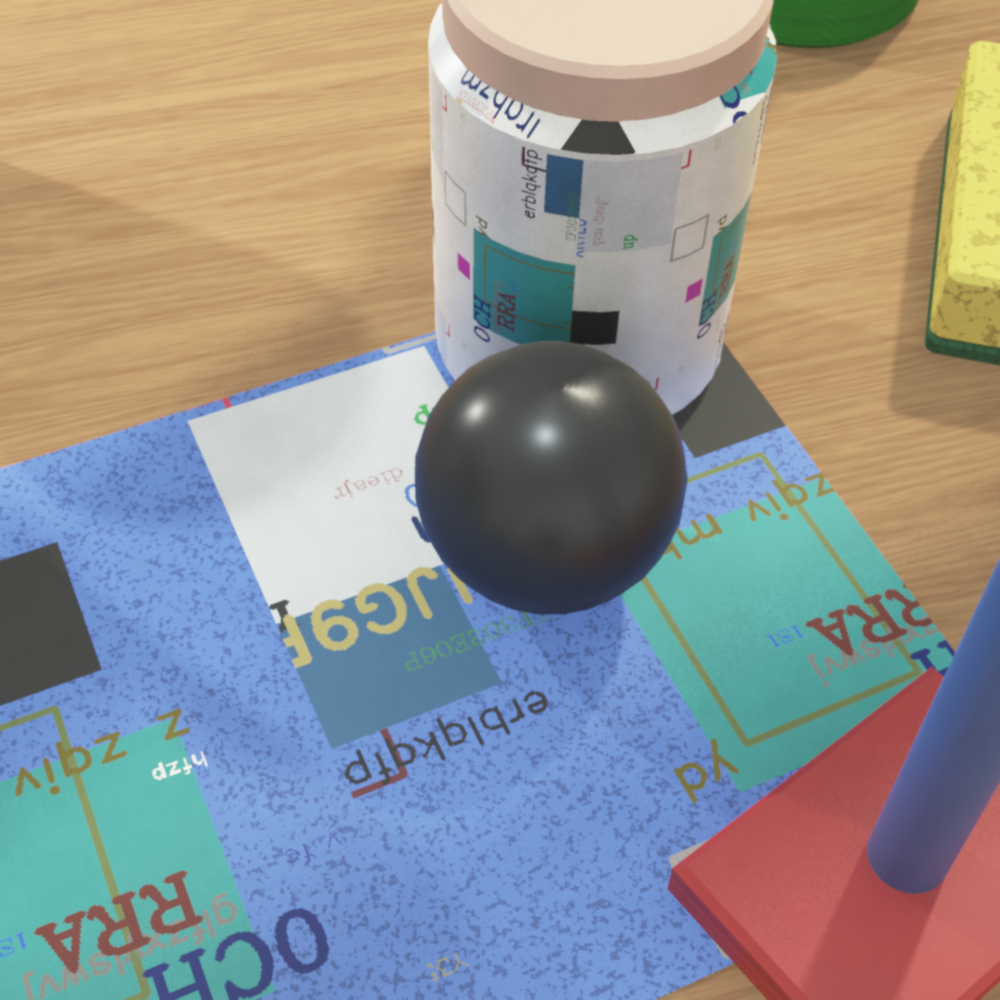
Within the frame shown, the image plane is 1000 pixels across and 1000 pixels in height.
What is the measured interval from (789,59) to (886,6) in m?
0.037

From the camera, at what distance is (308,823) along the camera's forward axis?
0.356 meters

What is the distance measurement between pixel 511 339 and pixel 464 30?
85mm

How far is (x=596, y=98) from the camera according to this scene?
33.7 cm

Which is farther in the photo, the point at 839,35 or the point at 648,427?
the point at 839,35

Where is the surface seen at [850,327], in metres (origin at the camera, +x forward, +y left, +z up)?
(0.458, -0.104, 0.051)

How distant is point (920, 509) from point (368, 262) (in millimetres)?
180

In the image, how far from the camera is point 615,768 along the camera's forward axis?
366 mm

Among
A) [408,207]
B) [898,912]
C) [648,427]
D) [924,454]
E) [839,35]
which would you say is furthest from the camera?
[839,35]

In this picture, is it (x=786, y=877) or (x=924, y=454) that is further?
(x=924, y=454)

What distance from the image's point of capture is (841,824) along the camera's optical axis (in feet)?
1.121

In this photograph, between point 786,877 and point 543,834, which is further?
point 543,834

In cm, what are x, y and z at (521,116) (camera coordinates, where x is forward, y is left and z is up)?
(34.7, -0.5, 8.7)

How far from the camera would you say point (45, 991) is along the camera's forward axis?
0.331 meters

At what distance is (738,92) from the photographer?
0.353 metres

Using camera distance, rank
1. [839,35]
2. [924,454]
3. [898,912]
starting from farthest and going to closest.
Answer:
[839,35], [924,454], [898,912]

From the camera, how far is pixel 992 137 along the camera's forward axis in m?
0.464

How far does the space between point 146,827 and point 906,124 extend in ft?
1.110

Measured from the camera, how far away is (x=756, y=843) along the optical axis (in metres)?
0.339

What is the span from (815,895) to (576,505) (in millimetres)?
99

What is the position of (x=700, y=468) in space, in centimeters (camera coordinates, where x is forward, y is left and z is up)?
(42.3, -5.5, 0.9)

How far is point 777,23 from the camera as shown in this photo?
0.532 meters

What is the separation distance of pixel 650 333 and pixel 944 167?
161 millimetres
